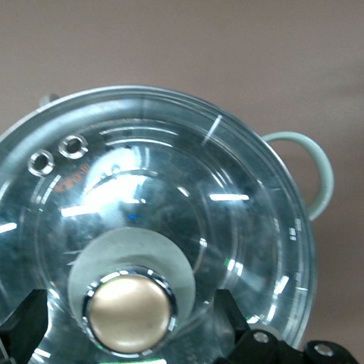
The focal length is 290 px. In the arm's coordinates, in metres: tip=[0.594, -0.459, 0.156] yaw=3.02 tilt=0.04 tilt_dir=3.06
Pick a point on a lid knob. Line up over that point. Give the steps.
Lid knob: pixel (130, 312)
Going straight down, the gripper lands at: (130, 296)
Offset right in the image ≈ 0.001 m
Offset up in the image ≈ 0.005 m (measured parallel to the ground, though from here the point appears below the landing spot)
Image right, in the arm's axes = (cos(yaw), sin(yaw)) = (cos(3.02), sin(3.02)) = (-0.993, 0.121)
Image up, in the arm's axes = (-sin(yaw), cos(yaw)) = (-0.121, -0.993)
Move = offset right · image right + offset up · image up = 0.001 · (-0.993, 0.121) + 0.005 · (-0.121, -0.993) = (-0.002, -0.005) m
New position = tip + move = (0.594, -0.459) + (-0.002, -0.005) = (0.592, -0.464) m
Distance to move = √((-0.002)² + (-0.005)²) = 0.005 m
Lined up to begin with (within 0.02 m)? 0.005 < 0.02, so yes
